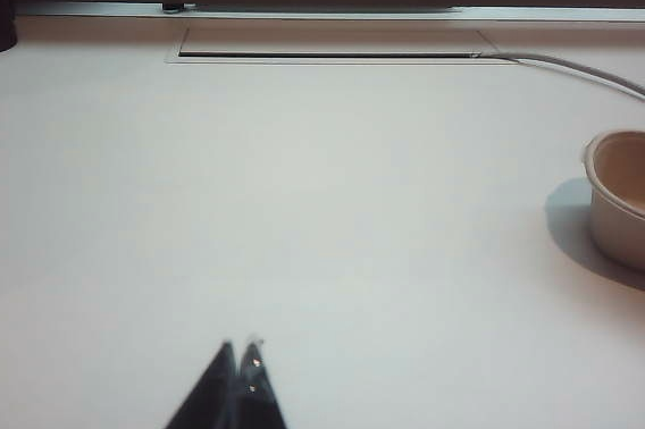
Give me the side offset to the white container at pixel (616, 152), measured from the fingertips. 0.227 meters right, roughly.
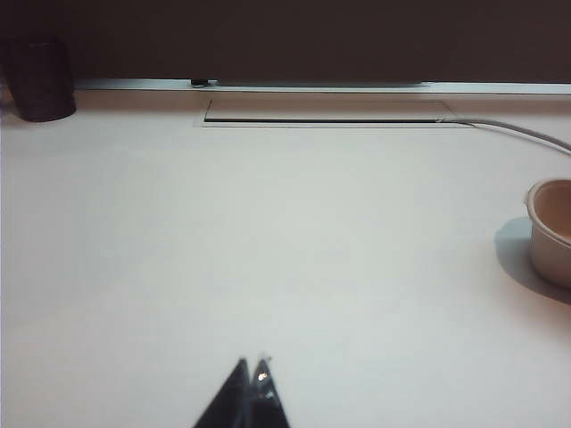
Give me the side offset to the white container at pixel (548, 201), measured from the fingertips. 0.224 meters right, roughly.
